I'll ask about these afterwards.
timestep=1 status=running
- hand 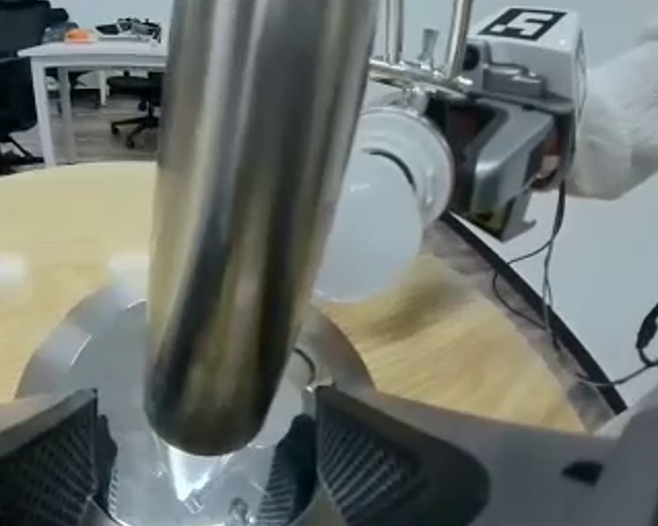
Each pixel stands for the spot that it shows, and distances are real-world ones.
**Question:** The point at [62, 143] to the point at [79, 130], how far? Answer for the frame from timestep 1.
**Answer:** Close to 44 cm.

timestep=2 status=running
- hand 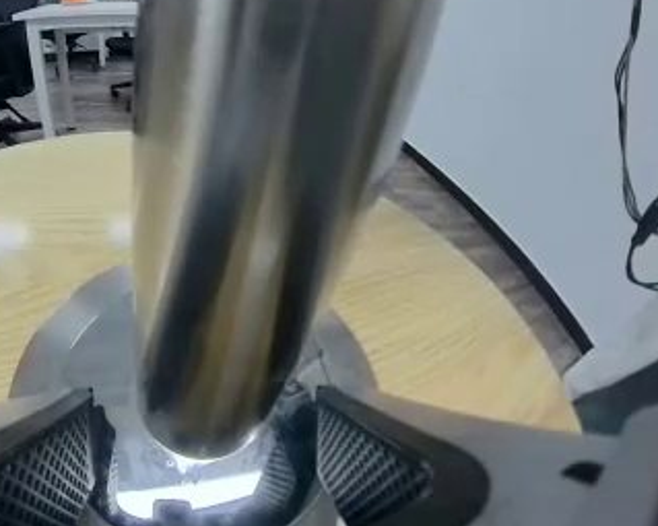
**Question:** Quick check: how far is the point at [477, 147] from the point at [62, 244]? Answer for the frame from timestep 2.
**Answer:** It's about 265 cm.

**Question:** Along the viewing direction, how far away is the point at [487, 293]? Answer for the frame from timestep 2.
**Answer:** Around 34 cm.

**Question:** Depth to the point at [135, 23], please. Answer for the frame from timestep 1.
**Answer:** Around 222 cm.

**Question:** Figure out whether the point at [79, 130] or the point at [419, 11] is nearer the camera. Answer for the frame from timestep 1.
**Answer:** The point at [79, 130].

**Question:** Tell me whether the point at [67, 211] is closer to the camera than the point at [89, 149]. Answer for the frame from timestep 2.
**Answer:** yes

